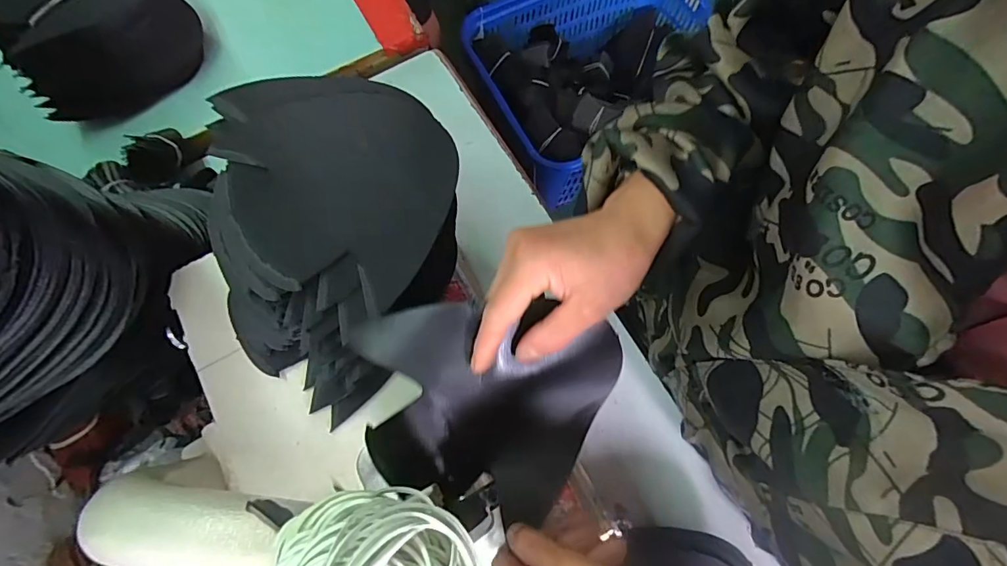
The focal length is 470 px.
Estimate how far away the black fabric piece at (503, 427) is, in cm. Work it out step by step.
Opposite edges: (351, 345), (620, 345)
True span ≈ 18.1 cm
Span in pixels = 620 − 351 = 269 px
Depth = focal length × true span ÷ span in pixels = 470 × 18.1 ÷ 269 = 31.6 cm
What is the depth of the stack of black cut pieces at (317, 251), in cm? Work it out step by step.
Opposite edges: (335, 75), (335, 427)
True span ≈ 27.0 cm
Span in pixels = 427 − 75 = 352 px
Depth = focal length × true span ÷ span in pixels = 470 × 27.0 ÷ 352 = 36.1 cm
